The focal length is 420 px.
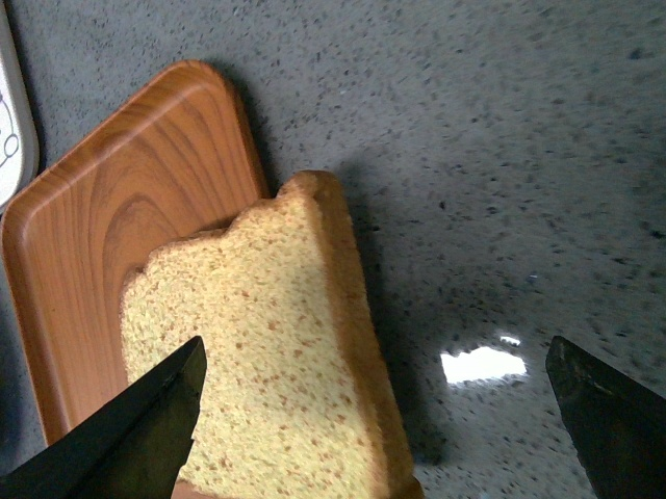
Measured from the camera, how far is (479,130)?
0.443ft

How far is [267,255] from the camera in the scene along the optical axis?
0.138 meters

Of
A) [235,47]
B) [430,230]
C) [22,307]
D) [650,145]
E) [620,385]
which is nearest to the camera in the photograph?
[620,385]

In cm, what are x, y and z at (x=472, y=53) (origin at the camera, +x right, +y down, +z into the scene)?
(4.6, -6.6, 13.5)

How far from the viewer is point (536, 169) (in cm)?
12.8

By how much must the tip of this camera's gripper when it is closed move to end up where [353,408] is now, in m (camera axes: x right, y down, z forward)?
(-0.002, 0.024, 0.024)

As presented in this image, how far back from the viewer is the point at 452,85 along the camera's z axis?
138mm

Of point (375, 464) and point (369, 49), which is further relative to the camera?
point (369, 49)

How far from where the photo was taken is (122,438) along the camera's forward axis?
6.7 centimetres

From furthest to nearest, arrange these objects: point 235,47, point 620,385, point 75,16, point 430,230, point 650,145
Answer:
point 75,16
point 235,47
point 430,230
point 650,145
point 620,385

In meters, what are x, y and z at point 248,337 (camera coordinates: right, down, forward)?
(-0.030, 0.030, 0.148)

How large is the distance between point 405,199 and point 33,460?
0.123m

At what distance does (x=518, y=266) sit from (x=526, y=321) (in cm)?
1.8

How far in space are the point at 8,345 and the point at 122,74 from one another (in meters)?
0.227

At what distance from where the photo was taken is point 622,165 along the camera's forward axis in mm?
117

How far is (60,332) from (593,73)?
12.16 inches

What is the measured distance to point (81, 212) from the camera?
0.800ft

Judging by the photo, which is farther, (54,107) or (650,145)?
(54,107)

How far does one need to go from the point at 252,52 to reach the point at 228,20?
2.2cm

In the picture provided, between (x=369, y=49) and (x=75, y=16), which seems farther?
(x=75, y=16)

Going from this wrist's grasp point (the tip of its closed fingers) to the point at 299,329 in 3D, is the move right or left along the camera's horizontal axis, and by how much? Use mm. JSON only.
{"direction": "left", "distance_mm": 19}

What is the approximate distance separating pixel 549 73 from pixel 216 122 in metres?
0.133

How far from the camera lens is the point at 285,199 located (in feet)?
0.431

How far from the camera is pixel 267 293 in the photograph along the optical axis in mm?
140

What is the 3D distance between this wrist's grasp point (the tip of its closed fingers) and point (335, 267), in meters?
0.033

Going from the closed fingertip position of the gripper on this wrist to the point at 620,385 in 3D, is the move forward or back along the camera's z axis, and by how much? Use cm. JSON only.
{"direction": "back", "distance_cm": 2.0}

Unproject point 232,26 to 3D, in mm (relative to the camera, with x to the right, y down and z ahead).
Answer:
(-45, -102, 183)
